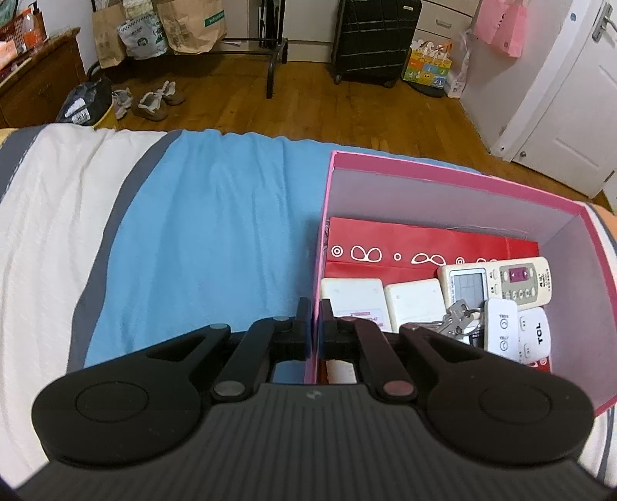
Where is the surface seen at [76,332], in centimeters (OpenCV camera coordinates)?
(-22.2, 9.2, 19.2)

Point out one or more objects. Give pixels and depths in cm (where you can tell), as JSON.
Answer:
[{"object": "red paper bag", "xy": [417, 243], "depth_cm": 24.3}, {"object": "blue blanket", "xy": [216, 231], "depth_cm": 27.0}, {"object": "white door", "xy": [571, 100]}, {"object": "white sheet", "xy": [50, 216]}, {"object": "pink box", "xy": [444, 172], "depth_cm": 19.5}, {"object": "black suitcase", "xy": [374, 39], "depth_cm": 106.7}]

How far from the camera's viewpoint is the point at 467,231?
0.827 feet

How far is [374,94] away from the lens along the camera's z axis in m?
1.261

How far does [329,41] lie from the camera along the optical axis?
124.2 centimetres

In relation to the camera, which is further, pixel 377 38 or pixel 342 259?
pixel 377 38

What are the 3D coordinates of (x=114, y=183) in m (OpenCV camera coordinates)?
(-0.241, -0.063, 0.288)

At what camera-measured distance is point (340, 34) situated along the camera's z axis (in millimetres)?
1054

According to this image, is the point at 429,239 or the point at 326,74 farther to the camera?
the point at 326,74

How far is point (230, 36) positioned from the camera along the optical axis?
4.008ft

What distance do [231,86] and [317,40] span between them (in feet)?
1.690

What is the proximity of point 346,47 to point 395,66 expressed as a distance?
0.878 ft

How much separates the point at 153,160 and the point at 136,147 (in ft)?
0.169

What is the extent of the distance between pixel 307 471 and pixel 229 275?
0.225 m

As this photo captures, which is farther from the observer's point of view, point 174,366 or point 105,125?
point 105,125

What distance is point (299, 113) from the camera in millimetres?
1097

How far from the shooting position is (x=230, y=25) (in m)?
1.175

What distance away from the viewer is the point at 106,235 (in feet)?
0.822
